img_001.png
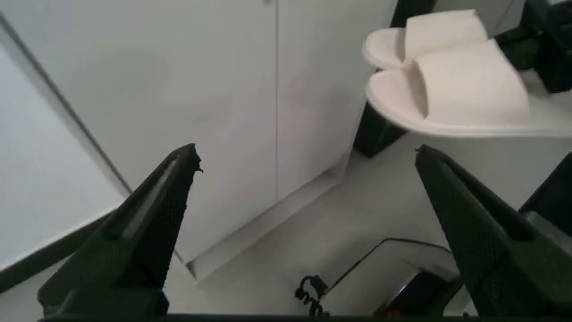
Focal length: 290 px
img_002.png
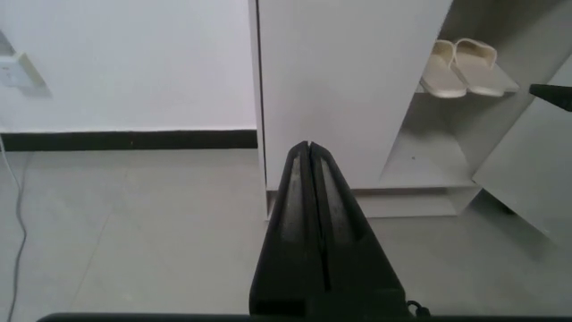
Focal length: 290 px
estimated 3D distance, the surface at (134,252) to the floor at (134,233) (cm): 5
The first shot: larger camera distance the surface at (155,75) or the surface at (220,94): surface at (220,94)
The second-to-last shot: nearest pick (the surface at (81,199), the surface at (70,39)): surface at (70,39)
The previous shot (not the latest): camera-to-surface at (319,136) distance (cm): 56
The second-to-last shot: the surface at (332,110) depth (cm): 53
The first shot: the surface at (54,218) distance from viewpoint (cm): 56
